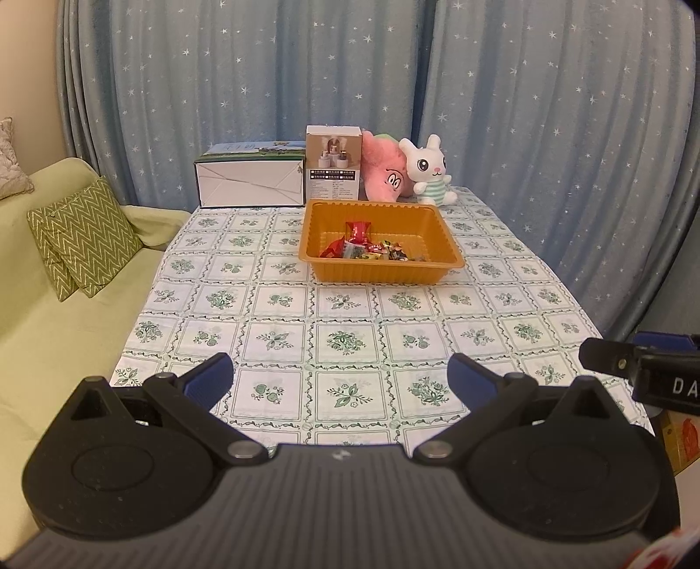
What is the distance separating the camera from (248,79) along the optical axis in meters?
0.896

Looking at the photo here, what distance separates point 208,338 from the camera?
1.438 ft

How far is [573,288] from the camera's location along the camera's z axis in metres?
1.157

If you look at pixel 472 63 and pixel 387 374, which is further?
pixel 472 63

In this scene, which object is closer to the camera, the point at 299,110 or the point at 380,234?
the point at 380,234

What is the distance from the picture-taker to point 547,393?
7.8cm

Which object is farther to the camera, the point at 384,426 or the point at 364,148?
the point at 364,148

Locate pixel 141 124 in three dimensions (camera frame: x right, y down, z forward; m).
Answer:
(-0.821, -0.630, 1.056)

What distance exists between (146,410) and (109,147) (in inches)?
60.48

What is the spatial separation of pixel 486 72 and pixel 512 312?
733 mm

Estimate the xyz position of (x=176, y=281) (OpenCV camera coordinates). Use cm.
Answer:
(-29.2, 0.8, 53.3)

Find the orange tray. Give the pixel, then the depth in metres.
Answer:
[380,273], 0.533 metres

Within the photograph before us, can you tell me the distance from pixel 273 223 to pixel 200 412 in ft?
2.188

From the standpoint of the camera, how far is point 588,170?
0.861 metres

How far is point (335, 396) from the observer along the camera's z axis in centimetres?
37.8

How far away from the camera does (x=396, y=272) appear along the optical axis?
53.0 centimetres

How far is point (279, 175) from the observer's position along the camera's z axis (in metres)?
0.733

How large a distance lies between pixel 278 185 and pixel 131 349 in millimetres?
500
